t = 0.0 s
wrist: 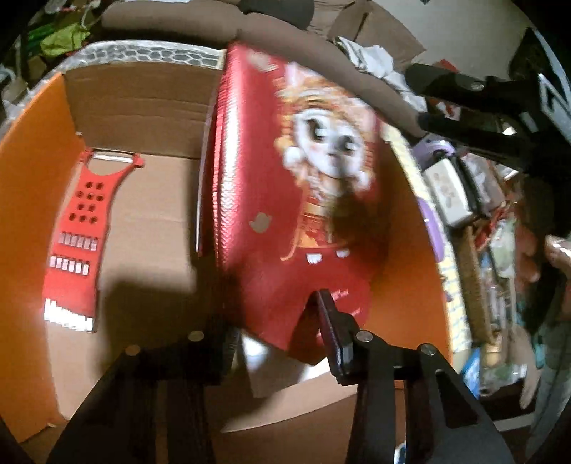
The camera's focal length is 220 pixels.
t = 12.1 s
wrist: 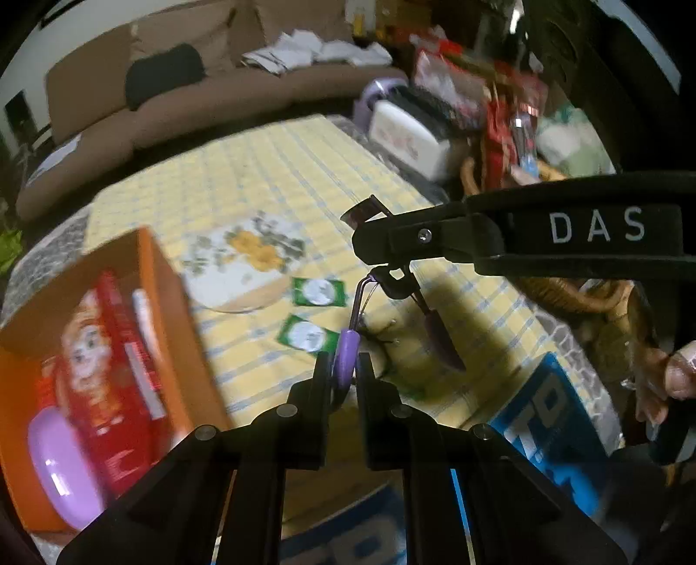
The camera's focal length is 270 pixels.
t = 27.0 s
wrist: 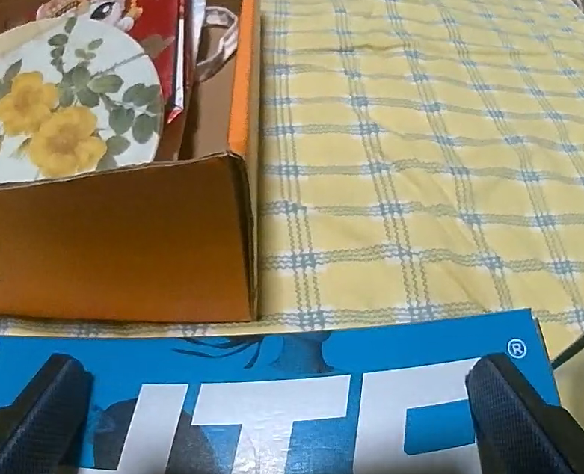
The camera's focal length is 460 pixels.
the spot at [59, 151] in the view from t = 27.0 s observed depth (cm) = 18
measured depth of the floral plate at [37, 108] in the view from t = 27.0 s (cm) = 19
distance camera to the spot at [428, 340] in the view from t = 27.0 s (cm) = 12
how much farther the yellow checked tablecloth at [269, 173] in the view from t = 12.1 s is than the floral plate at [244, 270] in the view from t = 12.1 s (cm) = 10
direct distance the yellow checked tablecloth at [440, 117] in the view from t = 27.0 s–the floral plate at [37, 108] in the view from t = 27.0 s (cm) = 22
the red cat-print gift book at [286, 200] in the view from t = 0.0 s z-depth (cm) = 11
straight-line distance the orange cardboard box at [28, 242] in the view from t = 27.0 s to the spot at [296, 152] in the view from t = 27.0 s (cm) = 15
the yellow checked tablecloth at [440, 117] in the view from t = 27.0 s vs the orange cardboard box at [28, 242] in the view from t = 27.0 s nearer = orange cardboard box
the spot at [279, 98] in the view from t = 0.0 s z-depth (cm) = 10
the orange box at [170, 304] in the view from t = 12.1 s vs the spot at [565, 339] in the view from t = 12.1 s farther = spot at [565, 339] in the view from t = 12.1 s
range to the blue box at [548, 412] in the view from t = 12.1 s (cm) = 16
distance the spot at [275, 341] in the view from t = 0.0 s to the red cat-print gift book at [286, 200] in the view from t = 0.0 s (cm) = 8
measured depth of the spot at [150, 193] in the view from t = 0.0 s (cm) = 16
